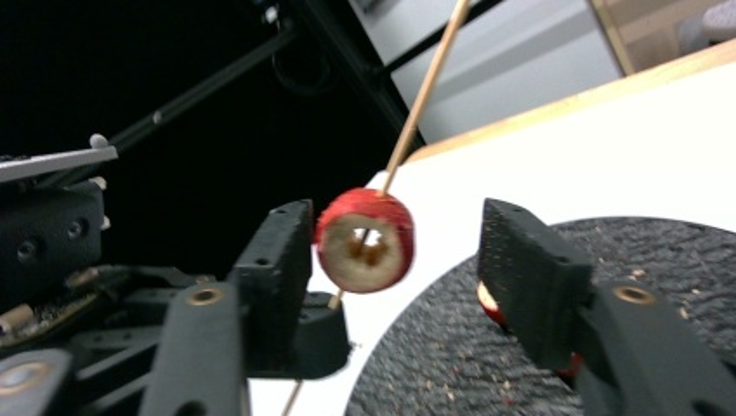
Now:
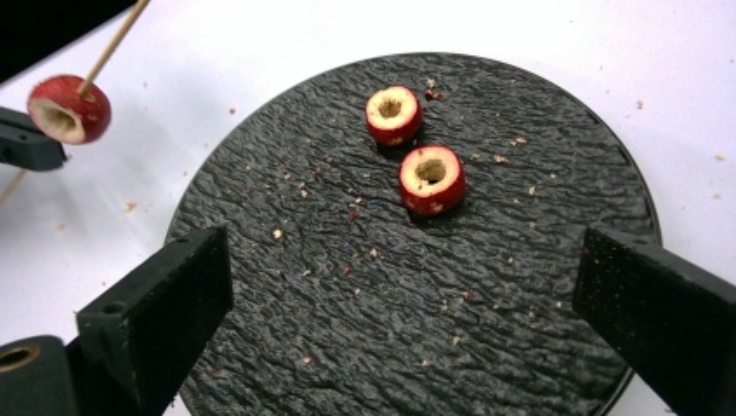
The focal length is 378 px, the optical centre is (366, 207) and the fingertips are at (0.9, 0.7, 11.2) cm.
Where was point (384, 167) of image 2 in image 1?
[516, 344]
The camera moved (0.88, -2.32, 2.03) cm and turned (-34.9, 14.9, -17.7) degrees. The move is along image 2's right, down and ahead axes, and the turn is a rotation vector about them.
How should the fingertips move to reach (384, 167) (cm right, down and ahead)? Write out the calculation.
Match in image 1: (516, 344)
Lens distortion: small
With the camera's turn undone = (516, 344) rotated by (34.9, -14.9, 17.7) degrees = (396, 128)
Parallax in y = 128 - 167 = -39 px
Pixels from centre = 128 - 207 = -79 px
Depth = (focal length * move down - pixels from centre * move ahead) / parallax = (378 * (-2.32) - (-79) * 2.03) / (-39) = (-876.96 - (-160.37)) / (-39) = -716.59 / (-39) = 18.4 cm
Right of the camera = (x - centre x) * depth / focal length = (384 - 366) * 18.4 / 378 = 0.9 cm
Down from the camera = (y - centre y) * depth / focal length = (167 - 207) * 18.4 / 378 = -1.9 cm
From the fingertips = (right, down, depth) - fingertips = (0.9, -1.9, 18.4) - (0.9, 0.7, 11.2) = (0.0, -2.6, 7.2) cm
Between the fingers? no
